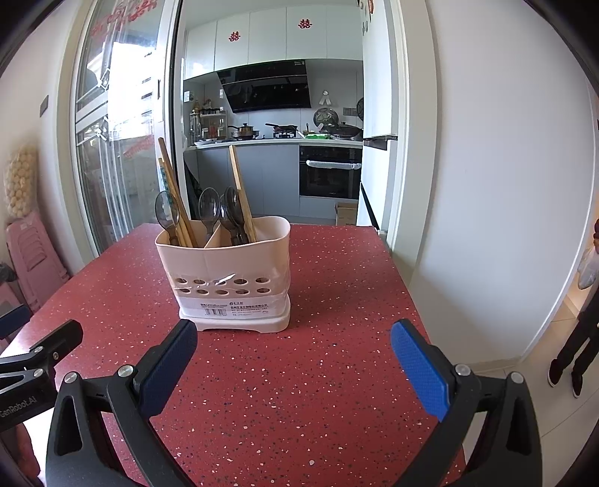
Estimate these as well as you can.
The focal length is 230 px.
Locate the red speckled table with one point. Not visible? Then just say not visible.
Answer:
(x=337, y=374)
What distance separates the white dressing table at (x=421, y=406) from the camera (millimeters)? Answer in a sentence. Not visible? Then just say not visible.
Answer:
not visible
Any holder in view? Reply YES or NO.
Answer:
YES.
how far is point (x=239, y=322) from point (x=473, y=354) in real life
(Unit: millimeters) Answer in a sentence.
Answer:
The Euclidean distance from point (x=473, y=354) to point (x=239, y=322) measures 808 millimetres.
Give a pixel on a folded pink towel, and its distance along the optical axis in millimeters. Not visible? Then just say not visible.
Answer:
not visible
